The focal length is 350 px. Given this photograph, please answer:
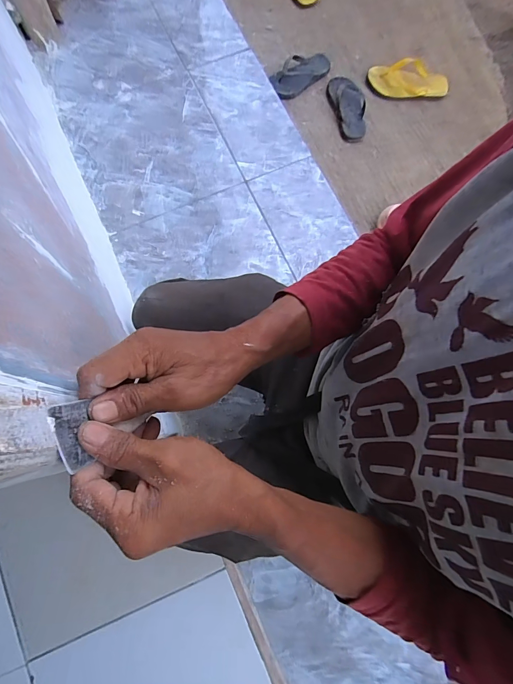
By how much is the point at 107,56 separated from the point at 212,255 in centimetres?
70.1

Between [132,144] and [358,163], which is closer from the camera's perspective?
[132,144]

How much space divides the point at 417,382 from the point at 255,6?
1377mm

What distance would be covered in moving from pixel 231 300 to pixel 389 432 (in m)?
0.333

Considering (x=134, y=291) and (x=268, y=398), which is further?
(x=134, y=291)

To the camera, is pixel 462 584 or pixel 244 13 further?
pixel 244 13

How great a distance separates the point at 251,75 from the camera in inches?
40.55

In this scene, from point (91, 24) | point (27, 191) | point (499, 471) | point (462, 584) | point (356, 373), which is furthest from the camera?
point (91, 24)

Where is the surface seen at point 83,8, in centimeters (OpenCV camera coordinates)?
(-52.5, -100.3, 104.9)

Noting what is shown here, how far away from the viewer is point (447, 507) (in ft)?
0.739

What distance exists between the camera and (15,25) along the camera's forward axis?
0.898 meters

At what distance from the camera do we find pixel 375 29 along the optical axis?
1.160 meters

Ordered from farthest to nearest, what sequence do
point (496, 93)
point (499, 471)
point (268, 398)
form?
point (496, 93)
point (268, 398)
point (499, 471)

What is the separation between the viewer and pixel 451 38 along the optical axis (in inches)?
47.76

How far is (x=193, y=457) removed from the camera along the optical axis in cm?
23.3

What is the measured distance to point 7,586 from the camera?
2.089 feet

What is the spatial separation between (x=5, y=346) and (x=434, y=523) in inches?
11.84

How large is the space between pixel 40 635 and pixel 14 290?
72.5cm

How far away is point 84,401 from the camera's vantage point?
23.9 centimetres

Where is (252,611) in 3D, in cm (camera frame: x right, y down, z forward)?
(-0.9, 53.8, 66.3)

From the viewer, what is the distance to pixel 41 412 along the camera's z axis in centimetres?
20.9

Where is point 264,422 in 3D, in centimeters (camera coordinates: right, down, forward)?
(1.1, 12.1, 50.9)

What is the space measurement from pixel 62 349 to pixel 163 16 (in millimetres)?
1238
